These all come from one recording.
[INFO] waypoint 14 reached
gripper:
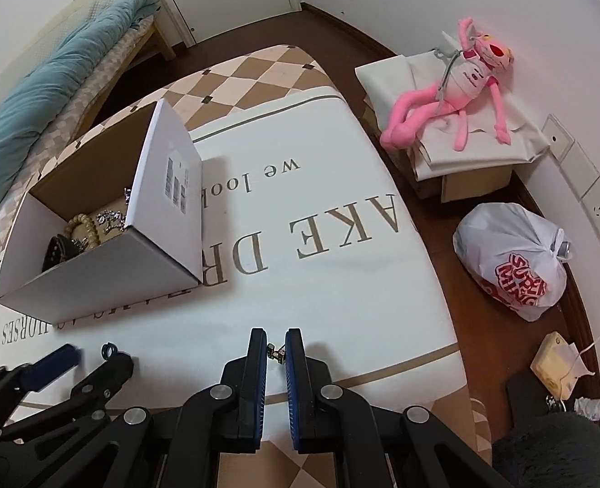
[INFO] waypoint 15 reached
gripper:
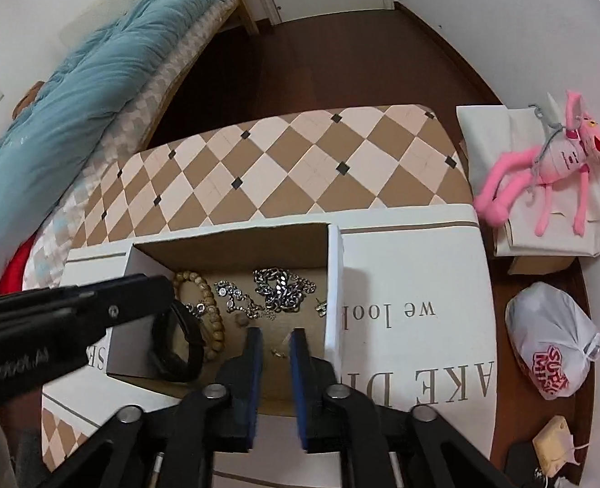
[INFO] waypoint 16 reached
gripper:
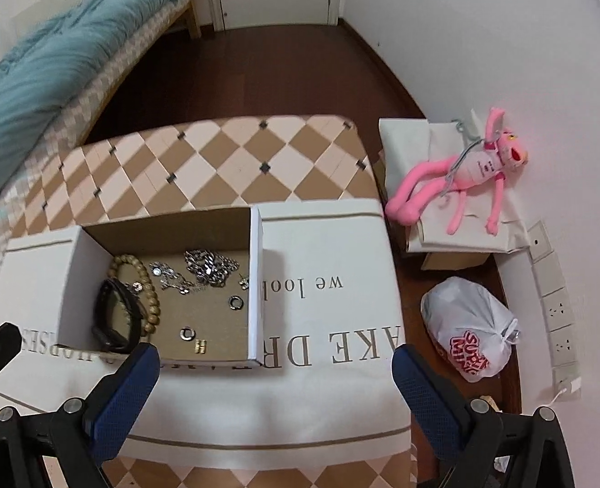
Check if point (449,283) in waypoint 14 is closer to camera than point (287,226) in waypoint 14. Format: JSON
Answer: {"value": false}
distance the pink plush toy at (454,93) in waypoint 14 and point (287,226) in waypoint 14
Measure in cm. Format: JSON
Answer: {"value_cm": 61.5}
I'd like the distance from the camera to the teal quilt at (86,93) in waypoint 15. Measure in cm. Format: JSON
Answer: {"value_cm": 38.6}
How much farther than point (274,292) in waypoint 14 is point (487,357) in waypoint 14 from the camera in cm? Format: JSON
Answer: {"value_cm": 31.9}
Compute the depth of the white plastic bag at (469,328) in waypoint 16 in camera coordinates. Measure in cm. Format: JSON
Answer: {"value_cm": 53.4}
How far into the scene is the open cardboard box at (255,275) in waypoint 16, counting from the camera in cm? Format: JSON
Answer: {"value_cm": 19.3}
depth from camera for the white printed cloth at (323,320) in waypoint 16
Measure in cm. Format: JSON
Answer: {"value_cm": 25.1}
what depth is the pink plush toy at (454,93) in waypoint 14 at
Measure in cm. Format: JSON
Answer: {"value_cm": 51.6}
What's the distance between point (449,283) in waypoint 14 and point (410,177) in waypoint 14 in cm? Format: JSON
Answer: {"value_cm": 25.3}
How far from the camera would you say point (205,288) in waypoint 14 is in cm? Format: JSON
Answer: {"value_cm": 16.6}
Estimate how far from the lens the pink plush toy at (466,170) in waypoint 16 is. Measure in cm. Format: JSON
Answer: {"value_cm": 61.5}
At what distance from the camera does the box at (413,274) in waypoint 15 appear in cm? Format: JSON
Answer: {"value_cm": 22.3}
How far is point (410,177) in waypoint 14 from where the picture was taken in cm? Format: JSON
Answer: {"value_cm": 59.3}
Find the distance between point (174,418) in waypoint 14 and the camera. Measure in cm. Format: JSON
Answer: {"value_cm": 6.3}
